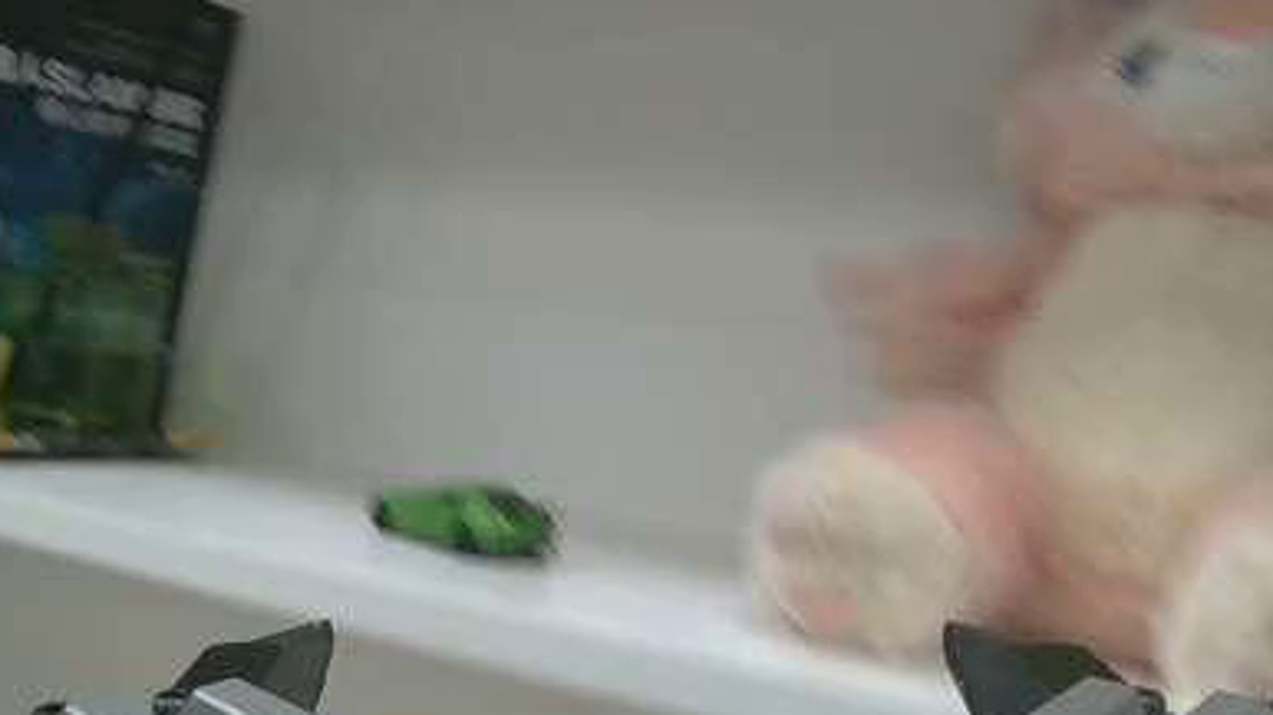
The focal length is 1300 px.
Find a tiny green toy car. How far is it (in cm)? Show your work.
Position in the image: (479, 522)
Edge pixels: (374, 522), (555, 522)
Size in the image = 555 − 374 = 181 px
Actual size ≈ 7.1 cm
Depth = focal length × actual size ÷ size in the image = 1300 × 7.1 ÷ 181 = 51.0 cm
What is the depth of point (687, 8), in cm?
63.2
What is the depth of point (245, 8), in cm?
77.3
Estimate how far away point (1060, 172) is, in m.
0.46
